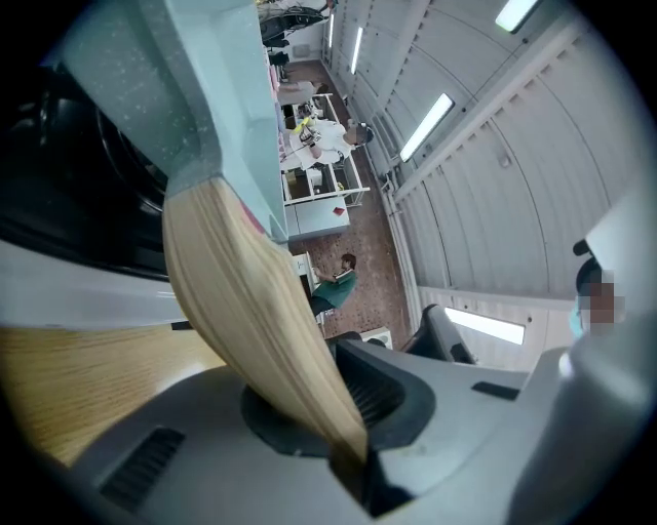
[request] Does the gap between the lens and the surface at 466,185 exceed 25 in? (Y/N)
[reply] Y
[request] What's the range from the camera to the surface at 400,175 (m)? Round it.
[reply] Depth: 2.86 m.
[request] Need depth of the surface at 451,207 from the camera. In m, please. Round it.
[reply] About 1.90 m.
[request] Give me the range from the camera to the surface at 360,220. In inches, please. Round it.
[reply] Roughly 127 in from the viewpoint.
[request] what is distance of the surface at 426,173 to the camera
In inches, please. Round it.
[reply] Around 83 in.
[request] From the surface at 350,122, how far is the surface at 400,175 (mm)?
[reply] The distance is about 1754 mm.
